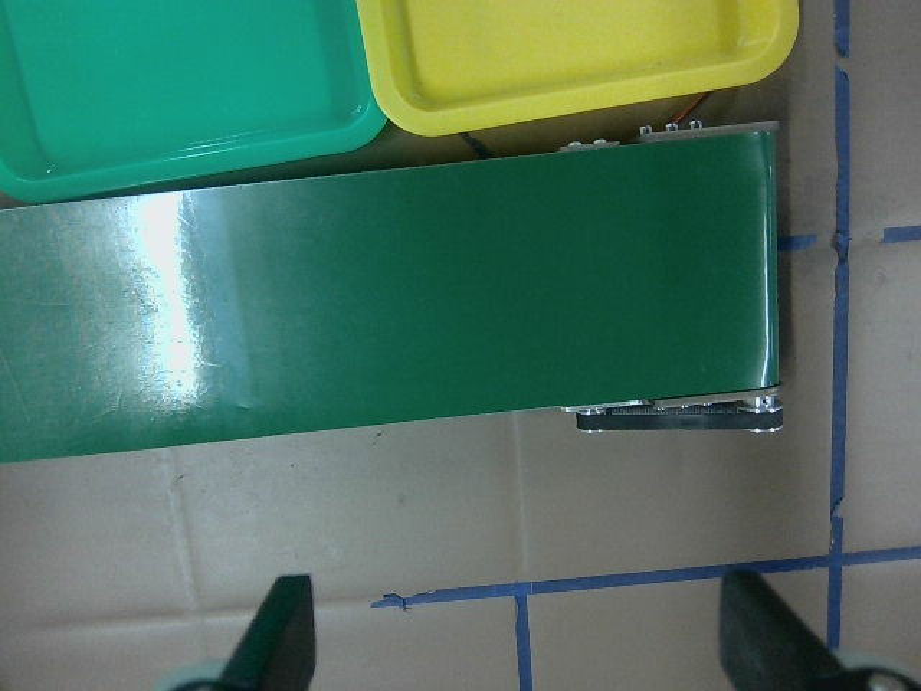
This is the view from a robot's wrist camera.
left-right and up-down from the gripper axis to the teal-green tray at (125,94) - left by 9 inches, then up by 8 inches
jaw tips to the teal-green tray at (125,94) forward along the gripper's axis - 11 inches
